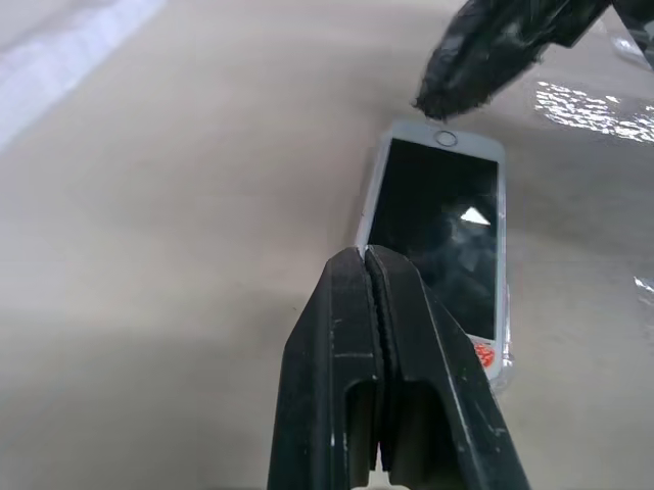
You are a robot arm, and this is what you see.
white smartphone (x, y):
(439, 224)
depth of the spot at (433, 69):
155mm.
